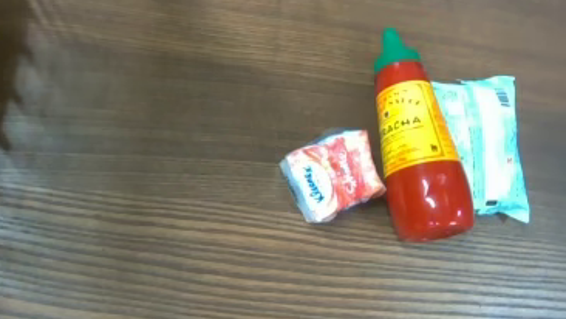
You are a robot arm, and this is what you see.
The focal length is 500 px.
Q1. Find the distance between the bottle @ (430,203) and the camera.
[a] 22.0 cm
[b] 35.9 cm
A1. b

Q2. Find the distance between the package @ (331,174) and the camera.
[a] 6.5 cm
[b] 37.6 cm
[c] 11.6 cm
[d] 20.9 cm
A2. b

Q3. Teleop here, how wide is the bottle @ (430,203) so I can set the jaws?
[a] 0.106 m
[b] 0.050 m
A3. b

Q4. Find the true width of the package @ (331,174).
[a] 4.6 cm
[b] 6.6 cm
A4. b

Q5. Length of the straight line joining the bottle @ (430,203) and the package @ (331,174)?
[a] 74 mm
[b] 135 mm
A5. a

